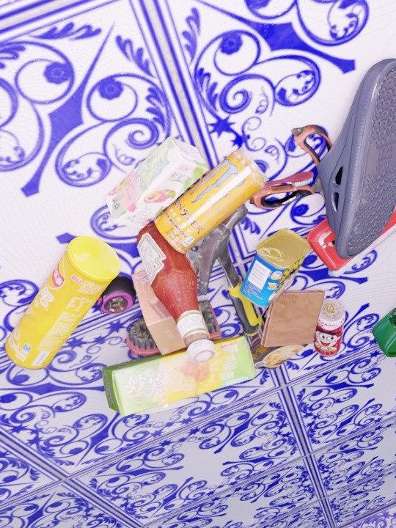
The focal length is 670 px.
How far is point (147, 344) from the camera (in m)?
1.036
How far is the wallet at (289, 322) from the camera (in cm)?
116.7
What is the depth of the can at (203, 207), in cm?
84.4
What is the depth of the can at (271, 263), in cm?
99.6
